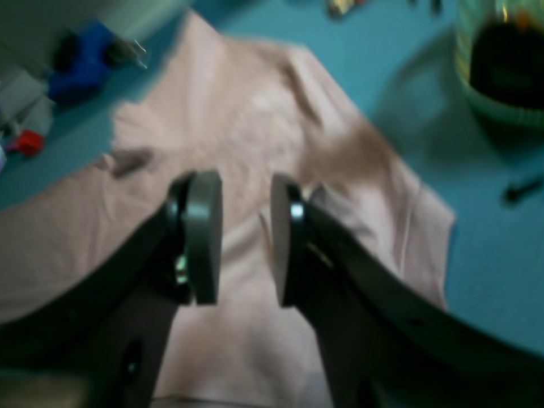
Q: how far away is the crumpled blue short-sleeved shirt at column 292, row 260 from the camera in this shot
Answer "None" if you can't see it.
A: None
